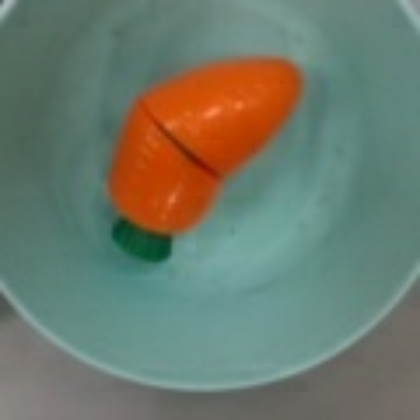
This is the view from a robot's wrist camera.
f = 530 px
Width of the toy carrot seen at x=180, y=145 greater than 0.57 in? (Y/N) Y
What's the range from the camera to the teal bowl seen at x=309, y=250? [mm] About 187 mm
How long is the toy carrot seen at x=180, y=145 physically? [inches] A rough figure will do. About 2 in
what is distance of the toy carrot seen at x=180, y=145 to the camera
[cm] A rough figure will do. About 15 cm
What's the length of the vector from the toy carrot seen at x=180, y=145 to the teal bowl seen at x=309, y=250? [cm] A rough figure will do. About 7 cm
